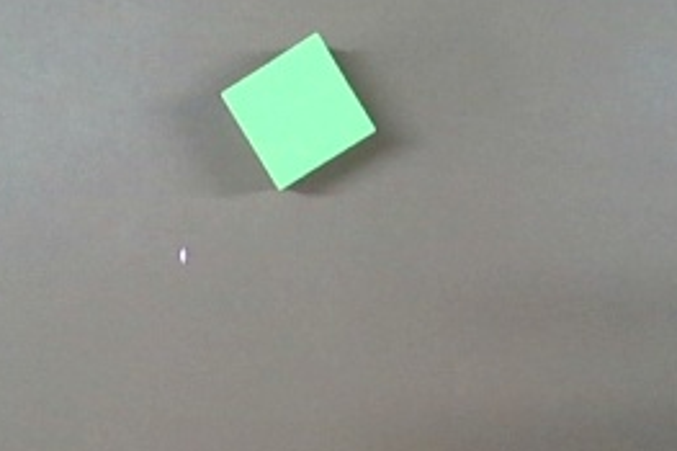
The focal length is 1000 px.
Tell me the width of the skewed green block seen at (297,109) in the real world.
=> approx. 5.9cm
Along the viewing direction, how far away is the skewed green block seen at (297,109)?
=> approx. 53.1cm
